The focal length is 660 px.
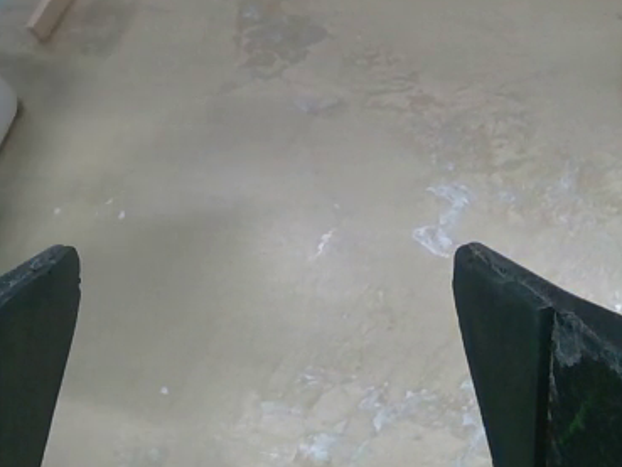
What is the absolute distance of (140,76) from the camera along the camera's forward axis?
0.644 m

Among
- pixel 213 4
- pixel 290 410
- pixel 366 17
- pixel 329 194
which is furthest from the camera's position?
pixel 213 4

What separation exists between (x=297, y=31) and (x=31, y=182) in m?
0.294

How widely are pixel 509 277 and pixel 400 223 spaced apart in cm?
38.2

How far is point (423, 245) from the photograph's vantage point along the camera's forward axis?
48.8cm

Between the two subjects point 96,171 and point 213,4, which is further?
point 213,4

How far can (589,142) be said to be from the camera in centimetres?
48.8

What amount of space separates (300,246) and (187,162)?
141mm

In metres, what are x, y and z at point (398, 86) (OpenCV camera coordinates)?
(0.073, -0.123, 0.553)

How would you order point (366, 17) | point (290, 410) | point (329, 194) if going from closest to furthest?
point (290, 410), point (329, 194), point (366, 17)

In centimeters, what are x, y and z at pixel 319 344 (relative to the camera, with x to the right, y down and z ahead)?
(0.5, 7.8, 47.7)

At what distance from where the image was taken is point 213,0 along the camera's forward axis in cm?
66.4

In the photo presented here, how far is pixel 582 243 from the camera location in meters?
0.458

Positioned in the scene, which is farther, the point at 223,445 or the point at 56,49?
the point at 56,49

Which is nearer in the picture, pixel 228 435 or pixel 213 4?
pixel 228 435

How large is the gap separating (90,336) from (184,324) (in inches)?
3.30

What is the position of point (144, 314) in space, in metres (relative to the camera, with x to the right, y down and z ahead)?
(-0.133, 0.064, 0.526)

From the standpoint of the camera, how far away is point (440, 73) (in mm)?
548

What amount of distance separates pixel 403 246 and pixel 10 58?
508 millimetres

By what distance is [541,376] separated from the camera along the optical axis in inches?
4.11

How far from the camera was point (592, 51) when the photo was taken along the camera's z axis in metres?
0.519

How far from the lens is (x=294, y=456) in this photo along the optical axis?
449mm

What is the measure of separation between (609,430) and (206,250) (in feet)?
1.532
